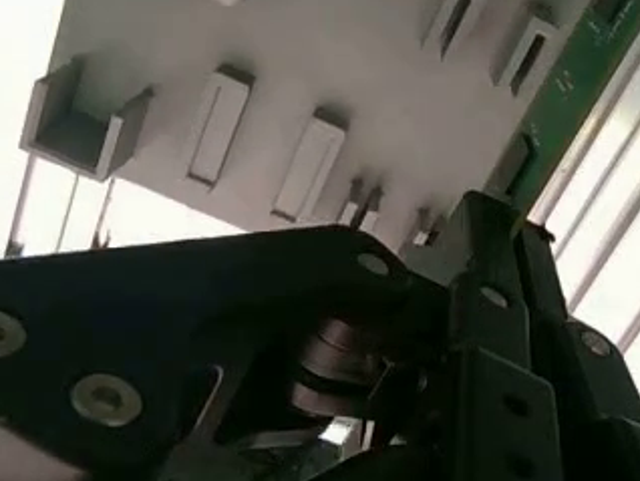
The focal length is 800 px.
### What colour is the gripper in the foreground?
Black

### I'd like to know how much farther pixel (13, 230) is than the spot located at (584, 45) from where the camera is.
Estimated 0.274 m.

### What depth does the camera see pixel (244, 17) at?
0.367 m, roughly.

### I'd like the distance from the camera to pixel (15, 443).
Roughly 0.071 m from the viewpoint.

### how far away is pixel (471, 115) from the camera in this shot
Depth: 0.372 m.

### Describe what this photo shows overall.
A dark mechanical gripper with metal screws fills the lower part of the view. Behind it is a pale grey panel with several raised slots and holders, and a green strip that looks like a circuit board stands at the right. The background is very bright, with some diagonal lines on the right side.

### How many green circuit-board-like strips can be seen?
One

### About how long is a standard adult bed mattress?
About 2 metres

